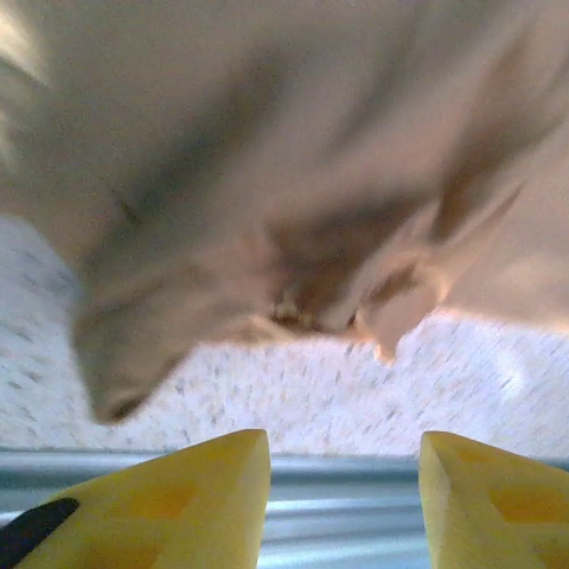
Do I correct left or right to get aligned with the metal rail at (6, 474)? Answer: left
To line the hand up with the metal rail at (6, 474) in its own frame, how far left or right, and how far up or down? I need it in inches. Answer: 4.8 inches to the left / 2.5 inches down
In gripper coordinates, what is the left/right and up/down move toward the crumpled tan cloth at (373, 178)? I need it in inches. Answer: 0.3 inches to the right / 1.6 inches up
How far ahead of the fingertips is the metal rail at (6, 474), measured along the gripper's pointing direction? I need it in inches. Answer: 1.8 inches
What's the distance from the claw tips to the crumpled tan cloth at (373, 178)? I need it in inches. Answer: 3.0 inches
